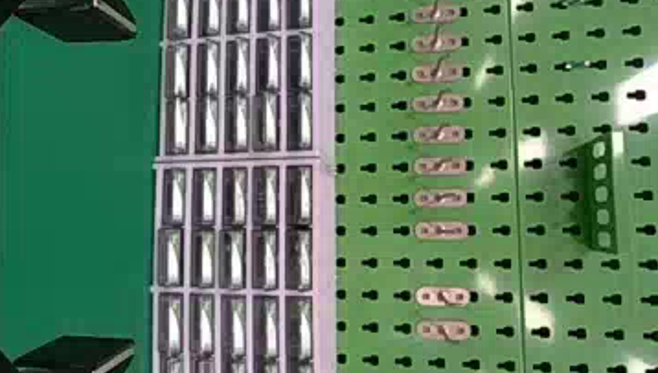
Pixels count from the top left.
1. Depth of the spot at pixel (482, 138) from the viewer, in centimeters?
61.1 cm.
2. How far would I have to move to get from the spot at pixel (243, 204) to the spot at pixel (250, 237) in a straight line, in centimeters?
4.2 cm.
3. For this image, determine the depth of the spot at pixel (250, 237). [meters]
0.493 m.
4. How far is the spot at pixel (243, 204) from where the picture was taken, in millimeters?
496 mm.
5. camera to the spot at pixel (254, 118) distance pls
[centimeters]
50.9 cm.
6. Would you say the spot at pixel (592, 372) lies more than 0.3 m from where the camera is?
Yes.
